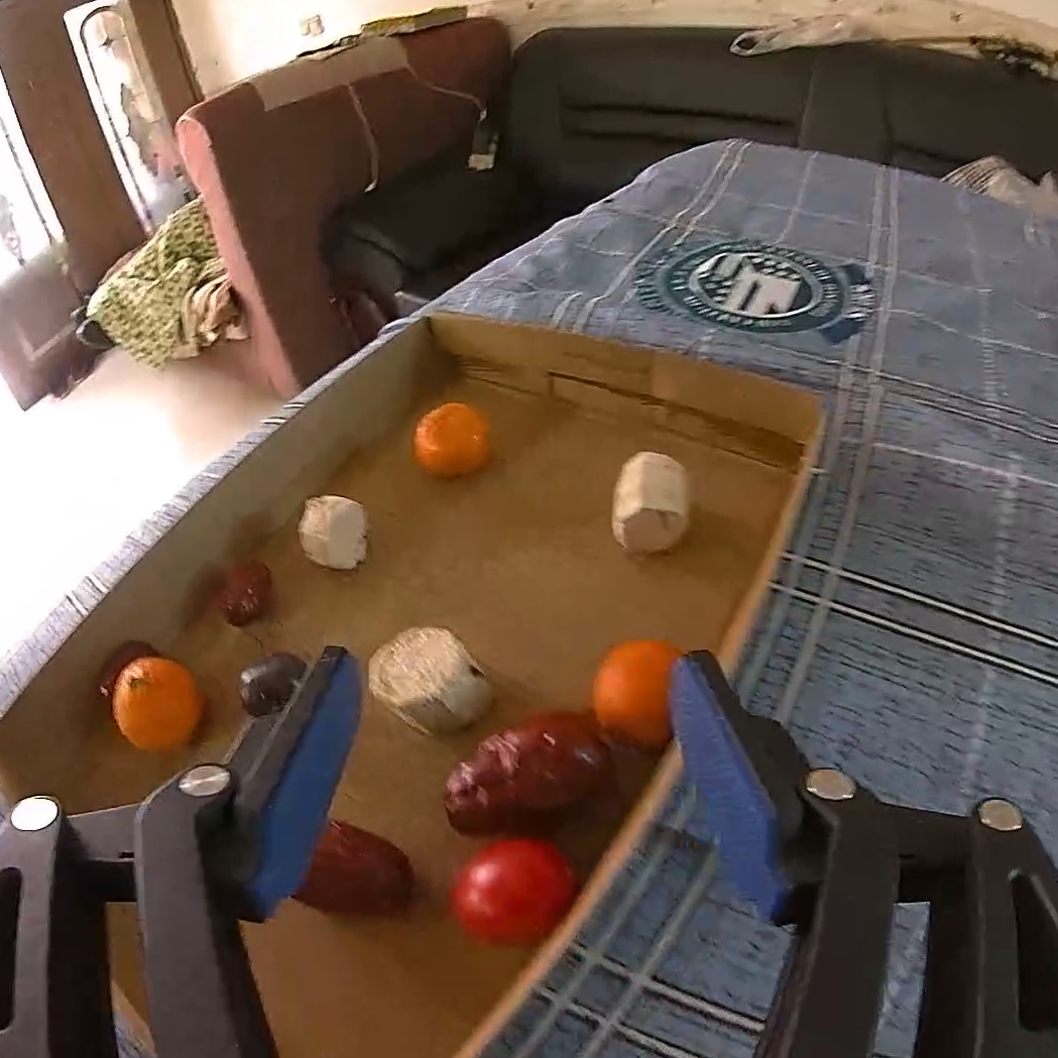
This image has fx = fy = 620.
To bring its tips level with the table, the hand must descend 65 mm.
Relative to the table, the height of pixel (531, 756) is 29 mm.
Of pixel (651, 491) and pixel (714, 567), pixel (651, 491) is higher.
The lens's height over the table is 183 mm.
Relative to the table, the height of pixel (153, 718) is 19 mm.
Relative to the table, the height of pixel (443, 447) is 17 mm.
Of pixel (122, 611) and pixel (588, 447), pixel (588, 447) is lower.
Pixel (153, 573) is 22 mm above the table.
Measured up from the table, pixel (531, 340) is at 25 mm.
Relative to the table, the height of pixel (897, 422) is 17 mm.
